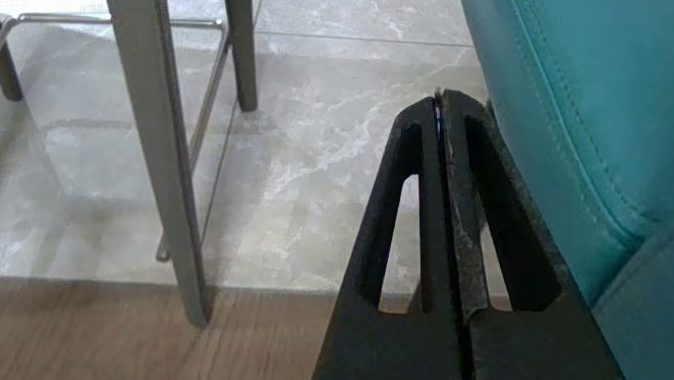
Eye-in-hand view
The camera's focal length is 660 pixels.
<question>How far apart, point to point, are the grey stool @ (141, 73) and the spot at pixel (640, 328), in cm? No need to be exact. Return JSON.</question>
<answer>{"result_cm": 48}</answer>
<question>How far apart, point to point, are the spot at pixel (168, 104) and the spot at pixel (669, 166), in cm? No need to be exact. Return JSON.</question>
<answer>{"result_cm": 48}</answer>
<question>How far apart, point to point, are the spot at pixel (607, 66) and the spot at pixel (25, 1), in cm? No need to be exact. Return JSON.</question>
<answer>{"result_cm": 136}</answer>
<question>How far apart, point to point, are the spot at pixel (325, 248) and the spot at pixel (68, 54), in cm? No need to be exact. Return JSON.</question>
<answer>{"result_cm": 63}</answer>
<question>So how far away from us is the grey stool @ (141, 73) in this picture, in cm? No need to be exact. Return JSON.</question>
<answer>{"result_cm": 56}</answer>
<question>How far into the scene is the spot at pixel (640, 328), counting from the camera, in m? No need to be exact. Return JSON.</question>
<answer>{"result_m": 0.17}</answer>
